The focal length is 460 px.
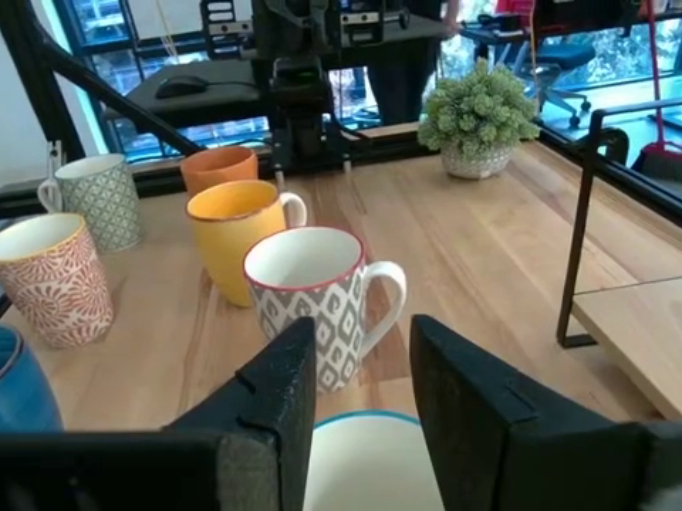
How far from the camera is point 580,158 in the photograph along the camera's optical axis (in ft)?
2.136

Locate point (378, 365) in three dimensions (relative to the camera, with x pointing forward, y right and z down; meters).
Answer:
(0.366, 0.029, 0.087)

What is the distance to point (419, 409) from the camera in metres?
0.096

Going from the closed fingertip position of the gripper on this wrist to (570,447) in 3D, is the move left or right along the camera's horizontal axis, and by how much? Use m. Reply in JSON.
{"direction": "right", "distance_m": 0.018}

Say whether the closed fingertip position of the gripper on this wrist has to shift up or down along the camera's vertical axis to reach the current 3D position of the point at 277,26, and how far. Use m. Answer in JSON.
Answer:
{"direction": "up", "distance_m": 0.232}

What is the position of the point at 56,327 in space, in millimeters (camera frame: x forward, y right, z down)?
(399, -255, 64)

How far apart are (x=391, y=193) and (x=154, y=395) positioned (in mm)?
405

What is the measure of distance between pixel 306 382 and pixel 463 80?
0.591m

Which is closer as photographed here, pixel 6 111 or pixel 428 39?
pixel 428 39

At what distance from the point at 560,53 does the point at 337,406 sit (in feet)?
11.224

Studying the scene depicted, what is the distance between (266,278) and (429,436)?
0.249 metres

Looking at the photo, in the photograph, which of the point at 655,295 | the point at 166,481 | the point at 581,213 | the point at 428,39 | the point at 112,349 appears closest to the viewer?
the point at 166,481

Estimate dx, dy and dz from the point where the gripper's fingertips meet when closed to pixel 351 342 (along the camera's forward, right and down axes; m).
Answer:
(0.212, 0.001, 0.042)

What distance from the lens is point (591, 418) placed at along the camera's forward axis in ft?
0.207

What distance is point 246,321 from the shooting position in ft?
1.410

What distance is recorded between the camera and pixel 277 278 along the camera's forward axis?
338 mm

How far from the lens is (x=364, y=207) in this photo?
60.8 cm

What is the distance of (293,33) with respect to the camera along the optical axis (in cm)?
41.1

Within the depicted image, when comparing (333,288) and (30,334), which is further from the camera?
(30,334)

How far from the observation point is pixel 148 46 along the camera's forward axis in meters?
3.112

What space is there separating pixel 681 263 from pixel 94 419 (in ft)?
1.735

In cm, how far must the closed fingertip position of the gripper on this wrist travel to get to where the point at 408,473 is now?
11.4

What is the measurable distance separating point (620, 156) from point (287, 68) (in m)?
0.480

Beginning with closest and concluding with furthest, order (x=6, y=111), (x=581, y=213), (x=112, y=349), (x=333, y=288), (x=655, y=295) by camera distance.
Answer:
(x=333, y=288) < (x=581, y=213) < (x=655, y=295) < (x=112, y=349) < (x=6, y=111)

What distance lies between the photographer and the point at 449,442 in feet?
0.266

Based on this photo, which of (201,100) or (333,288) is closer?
(333,288)

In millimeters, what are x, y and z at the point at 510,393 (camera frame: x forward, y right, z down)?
(69, 25, 20)
